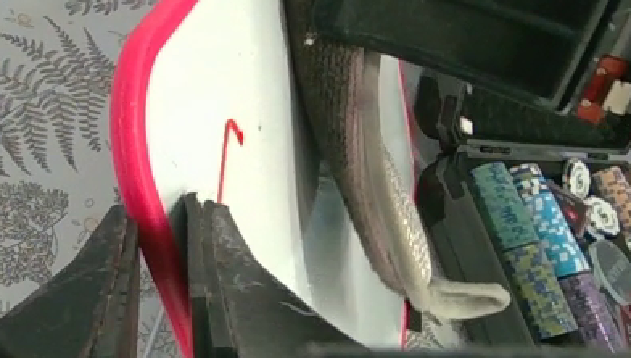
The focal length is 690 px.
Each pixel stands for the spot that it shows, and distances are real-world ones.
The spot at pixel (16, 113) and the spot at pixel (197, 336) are 33.6cm apart.
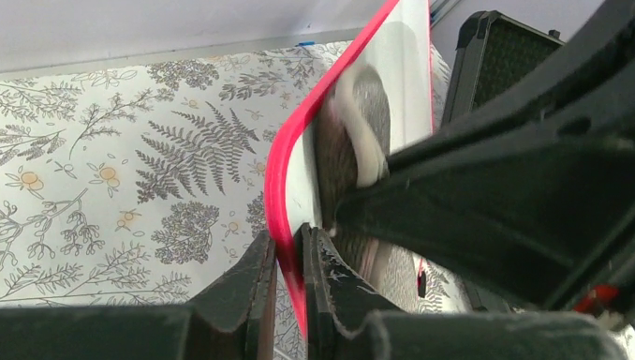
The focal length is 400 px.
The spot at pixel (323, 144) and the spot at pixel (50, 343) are 12.2cm apart.
